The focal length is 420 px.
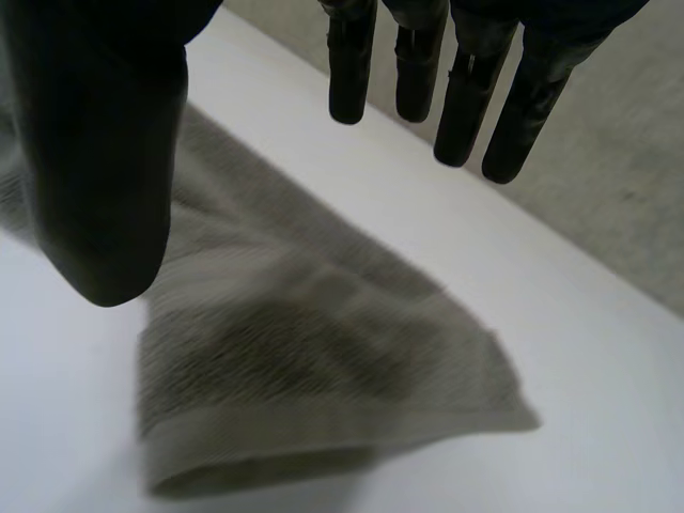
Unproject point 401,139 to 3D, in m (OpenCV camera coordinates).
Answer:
(0.105, -0.190, 0.703)

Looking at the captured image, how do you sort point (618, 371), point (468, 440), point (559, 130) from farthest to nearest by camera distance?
1. point (559, 130)
2. point (618, 371)
3. point (468, 440)

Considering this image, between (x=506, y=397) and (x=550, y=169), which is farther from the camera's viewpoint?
(x=550, y=169)

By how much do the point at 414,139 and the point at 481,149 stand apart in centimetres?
11.4

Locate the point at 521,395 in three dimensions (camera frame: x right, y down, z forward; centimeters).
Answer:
(16.3, 12.8, 37.4)

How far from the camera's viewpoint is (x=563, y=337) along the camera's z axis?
0.471 metres

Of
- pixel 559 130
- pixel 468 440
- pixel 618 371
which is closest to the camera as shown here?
pixel 468 440

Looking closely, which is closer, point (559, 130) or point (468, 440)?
point (468, 440)

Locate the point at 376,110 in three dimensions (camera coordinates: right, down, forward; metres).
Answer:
(0.071, -0.262, 0.773)

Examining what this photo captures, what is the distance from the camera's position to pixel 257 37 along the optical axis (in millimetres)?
801

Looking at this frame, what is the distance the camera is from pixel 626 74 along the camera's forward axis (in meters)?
0.584

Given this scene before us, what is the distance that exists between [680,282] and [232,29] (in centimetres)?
85.6

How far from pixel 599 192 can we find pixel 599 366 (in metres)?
0.306

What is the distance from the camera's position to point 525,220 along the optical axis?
66.2 centimetres

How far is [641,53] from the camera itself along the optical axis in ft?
1.868

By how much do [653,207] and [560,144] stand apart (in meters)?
0.160

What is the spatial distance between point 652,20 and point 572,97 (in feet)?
0.404

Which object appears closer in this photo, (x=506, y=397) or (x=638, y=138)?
(x=506, y=397)

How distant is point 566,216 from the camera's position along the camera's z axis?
2.225 feet

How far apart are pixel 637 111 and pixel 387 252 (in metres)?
0.446

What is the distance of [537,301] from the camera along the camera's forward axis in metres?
0.501

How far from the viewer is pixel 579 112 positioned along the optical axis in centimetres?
62.7

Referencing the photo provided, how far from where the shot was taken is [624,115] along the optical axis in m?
0.599
